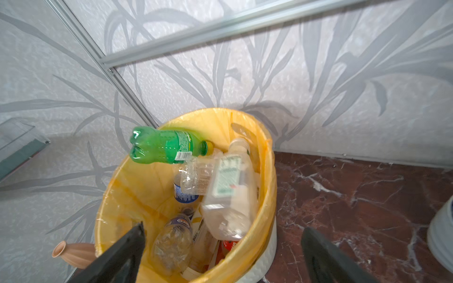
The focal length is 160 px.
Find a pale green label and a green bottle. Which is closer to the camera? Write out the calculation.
Pale green label: at (230, 193), depth ≈ 20.0 cm
Green bottle: at (161, 147), depth ≈ 27.8 cm
Depths: 20.0 < 27.8
Closer: pale green label
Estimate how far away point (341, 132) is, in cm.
44.3
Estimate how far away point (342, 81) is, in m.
0.36
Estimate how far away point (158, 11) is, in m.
0.40
